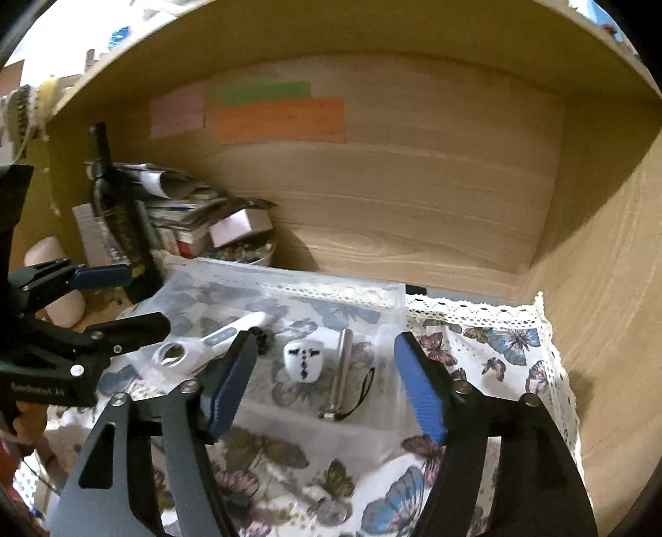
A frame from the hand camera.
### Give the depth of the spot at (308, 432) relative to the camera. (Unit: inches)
Approximately 7.6 in.

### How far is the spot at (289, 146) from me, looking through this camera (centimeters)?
Estimated at 33.3 cm.

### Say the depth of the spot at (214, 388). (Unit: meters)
0.068 m, roughly.

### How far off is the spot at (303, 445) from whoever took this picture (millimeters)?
181 mm or so.

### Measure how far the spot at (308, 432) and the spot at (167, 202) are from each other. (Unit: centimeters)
Close to 35.7 cm.

